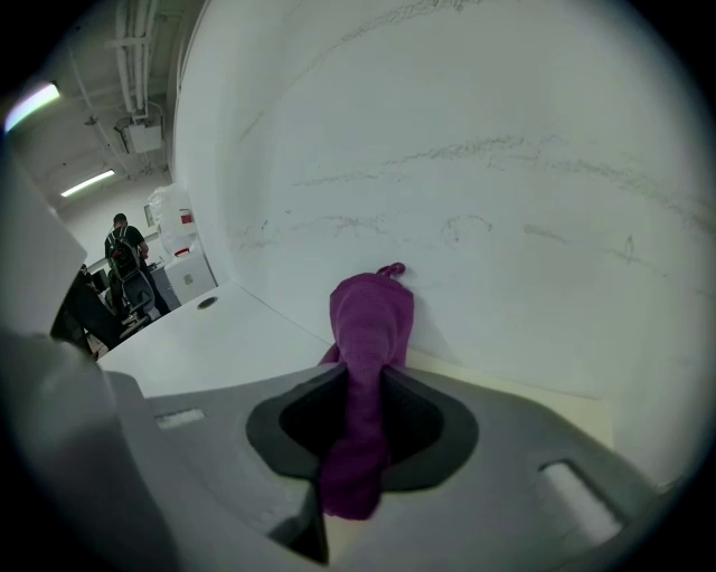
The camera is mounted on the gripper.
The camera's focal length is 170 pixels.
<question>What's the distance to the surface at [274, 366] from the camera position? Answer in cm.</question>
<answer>Depth: 21.3 centimeters.</answer>
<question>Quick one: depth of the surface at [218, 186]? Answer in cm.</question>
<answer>Close to 28.8 centimeters.</answer>
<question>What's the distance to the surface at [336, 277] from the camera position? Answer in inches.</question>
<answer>6.5 inches or so.</answer>
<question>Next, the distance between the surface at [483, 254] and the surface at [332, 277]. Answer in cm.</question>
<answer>They're about 12.9 centimeters apart.</answer>
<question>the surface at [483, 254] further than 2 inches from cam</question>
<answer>Yes</answer>
